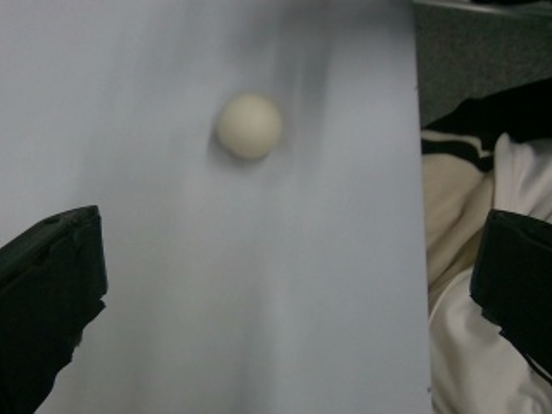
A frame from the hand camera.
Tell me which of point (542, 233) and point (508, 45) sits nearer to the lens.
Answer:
Point (542, 233)
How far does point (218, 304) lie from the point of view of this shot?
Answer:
21.8 centimeters
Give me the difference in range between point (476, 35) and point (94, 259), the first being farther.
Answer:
98.7 centimeters
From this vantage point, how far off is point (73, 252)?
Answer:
7.4 centimeters
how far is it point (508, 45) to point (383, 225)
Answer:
110.0 centimeters
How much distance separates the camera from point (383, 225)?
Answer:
24.4 centimeters
